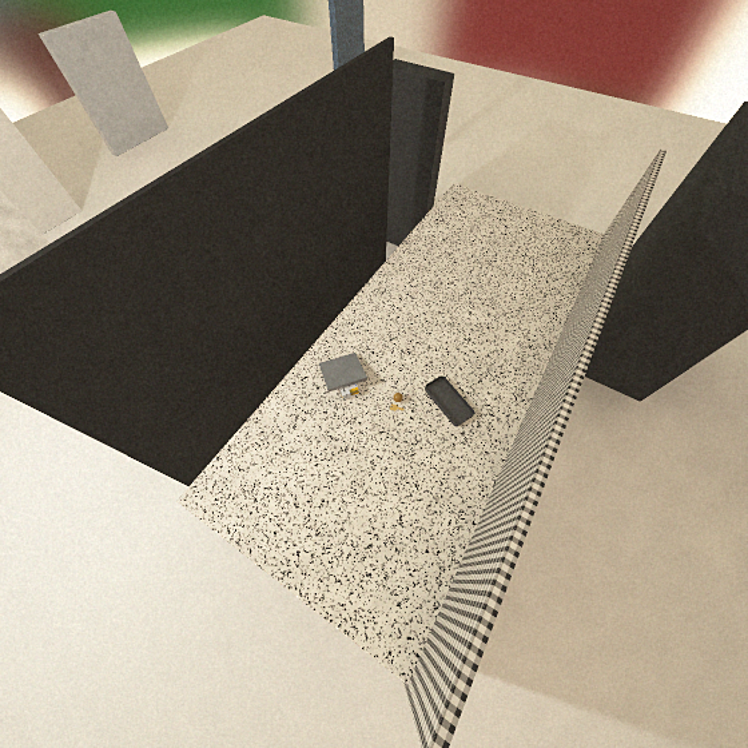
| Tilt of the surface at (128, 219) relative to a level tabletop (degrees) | 90 |
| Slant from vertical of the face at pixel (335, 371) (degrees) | 75 |
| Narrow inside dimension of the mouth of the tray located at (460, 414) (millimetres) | 70 |
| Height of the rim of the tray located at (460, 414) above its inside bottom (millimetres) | 16 |
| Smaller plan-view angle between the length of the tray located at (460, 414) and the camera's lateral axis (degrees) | 57 |
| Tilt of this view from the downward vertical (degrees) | 31 |
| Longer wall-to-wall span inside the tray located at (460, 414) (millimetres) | 150 |
